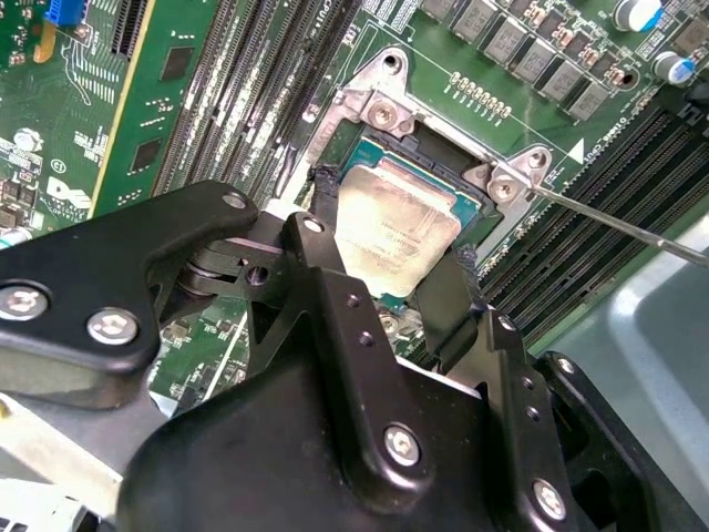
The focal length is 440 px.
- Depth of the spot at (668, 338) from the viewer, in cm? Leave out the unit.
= 15
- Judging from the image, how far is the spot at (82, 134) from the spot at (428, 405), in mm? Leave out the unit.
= 141
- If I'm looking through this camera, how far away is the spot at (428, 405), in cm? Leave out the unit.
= 8
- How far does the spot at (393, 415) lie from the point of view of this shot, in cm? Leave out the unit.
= 7
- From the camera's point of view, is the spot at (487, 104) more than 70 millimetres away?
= yes
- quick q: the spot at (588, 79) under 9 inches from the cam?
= yes
